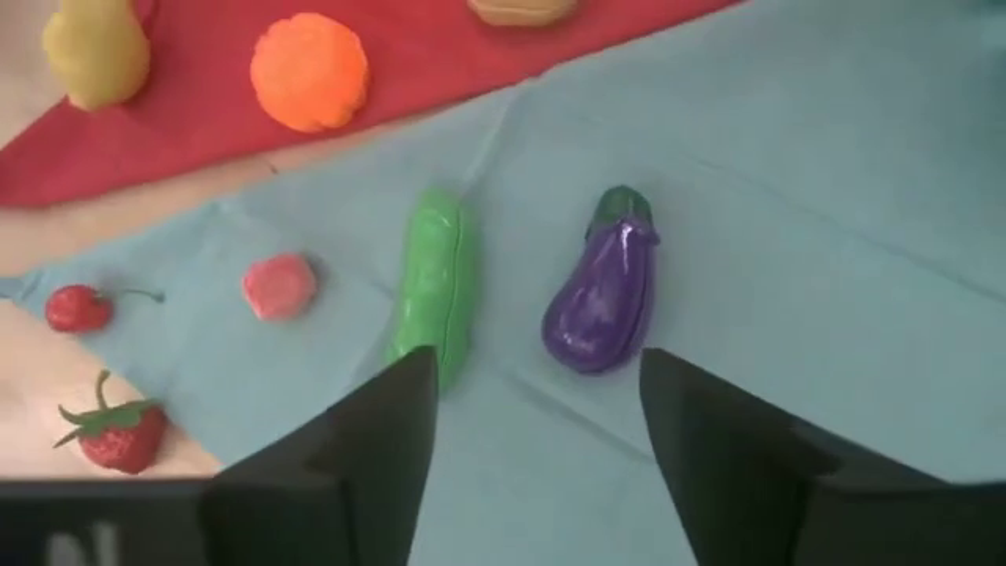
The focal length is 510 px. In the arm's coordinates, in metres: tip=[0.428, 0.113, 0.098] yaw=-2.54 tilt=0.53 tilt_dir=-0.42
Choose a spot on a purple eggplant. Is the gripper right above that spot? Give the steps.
Purple eggplant: pixel (601, 296)
Going straight down, the gripper lands at: (594, 351)
Error right in the image ≈ 0.002 m
Error up in the image ≈ 0.019 m
Image right, in the arm's axes = (cos(yaw), sin(yaw)) = (cos(-2.54), sin(-2.54)) = (-0.824, -0.566)
Image up, in the arm's axes = (-sin(yaw), cos(yaw)) = (0.566, -0.824)
Move = error right * image right + error up * image up = 0.002 * (-0.824, -0.566) + 0.019 * (0.566, -0.824) = (0.009, -0.017) m
New position = tip + move = (0.428, 0.113) + (0.009, -0.017) = (0.437, 0.096) m
Length of the move = sqrt(0.009^2 + (-0.017)^2) = 0.019 m
Lined up (within 0.02 m)? 0.019 < 0.02, so yes
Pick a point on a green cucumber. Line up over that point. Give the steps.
Green cucumber: pixel (434, 307)
Going straight down, the gripper lands at: (594, 351)
Error right in the image ≈ -0.062 m
Error up in the image ≈ 0.015 m
Image right, in the arm's axes = (cos(yaw), sin(yaw)) = (cos(-2.54), sin(-2.54)) = (-0.824, -0.566)
Image up, in the arm's axes = (-sin(yaw), cos(yaw)) = (0.566, -0.824)
Move = error right * image right + error up * image up = -0.062 * (-0.824, -0.566) + 0.015 * (0.566, -0.824) = (0.060, 0.023) m
New position = tip + move = (0.428, 0.113) + (0.060, 0.023) = (0.488, 0.136) m
Length of the move = sqrt(0.060^2 + 0.023^2) = 0.064 m
Lined up to begin with (within 0.02 m)? 0.064 >= 0.02, so no
